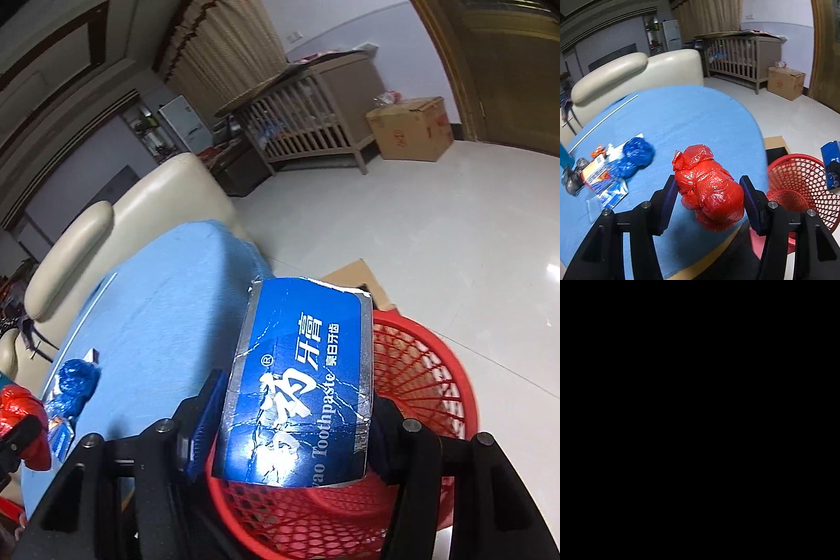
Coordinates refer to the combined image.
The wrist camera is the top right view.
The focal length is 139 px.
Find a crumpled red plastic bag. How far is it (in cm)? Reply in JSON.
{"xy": [708, 186], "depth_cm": 9.5}
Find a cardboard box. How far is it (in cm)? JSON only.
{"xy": [785, 82], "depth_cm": 153.4}
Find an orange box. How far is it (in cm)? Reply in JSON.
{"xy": [595, 170], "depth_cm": 23.5}
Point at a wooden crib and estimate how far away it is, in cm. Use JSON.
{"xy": [741, 56], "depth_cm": 163.4}
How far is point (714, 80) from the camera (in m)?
2.437
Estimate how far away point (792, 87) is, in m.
1.473
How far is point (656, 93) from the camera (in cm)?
64.7
